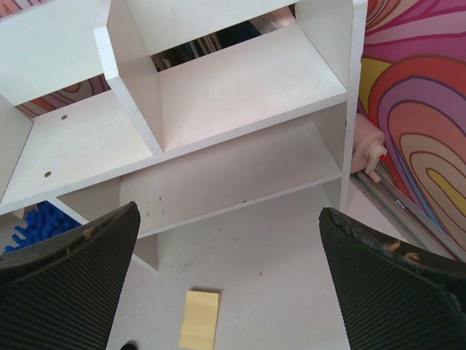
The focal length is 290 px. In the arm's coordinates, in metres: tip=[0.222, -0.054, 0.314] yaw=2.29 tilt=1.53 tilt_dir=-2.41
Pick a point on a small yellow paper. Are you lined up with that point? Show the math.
Small yellow paper: pixel (201, 308)
Spot straight below the gripper: (291, 326)
Gap right in the picture ~ -0.128 m
Gap up in the picture ~ 0.028 m
Picture right, in the arm's axes = (cos(yaw), sin(yaw)) = (cos(2.29), sin(2.29)) = (-0.659, 0.752)
Picture up, in the arm's axes = (-sin(yaw), cos(yaw)) = (-0.752, -0.659)
Move = gap right * picture right + gap up * picture up = -0.128 * (-0.659, 0.752) + 0.028 * (-0.752, -0.659) = (0.063, -0.115) m
Goal = tip + move = (0.222, -0.054) + (0.063, -0.115) = (0.285, -0.169) m
Distance to move = sqrt(0.063**2 + (-0.115)**2) = 0.131 m
Lined up (within 0.02 m)? 0.131 >= 0.02, so no
